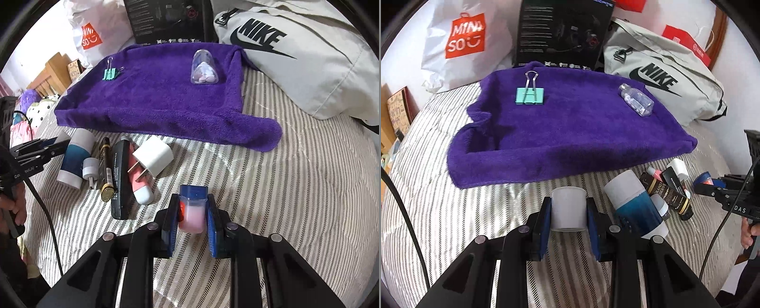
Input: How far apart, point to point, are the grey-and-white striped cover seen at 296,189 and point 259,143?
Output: Approx. 0.064 m.
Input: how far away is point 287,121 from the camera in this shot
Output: Approx. 0.158 m.
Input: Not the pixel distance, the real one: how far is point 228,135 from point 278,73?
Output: Approx. 0.153 m.
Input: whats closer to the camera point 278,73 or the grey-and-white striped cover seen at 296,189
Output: The grey-and-white striped cover seen at 296,189.
